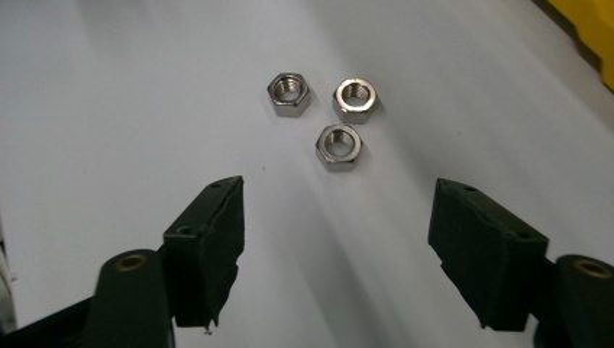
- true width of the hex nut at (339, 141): 2.2 centimetres.
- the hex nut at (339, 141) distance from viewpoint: 16.9 centimetres.
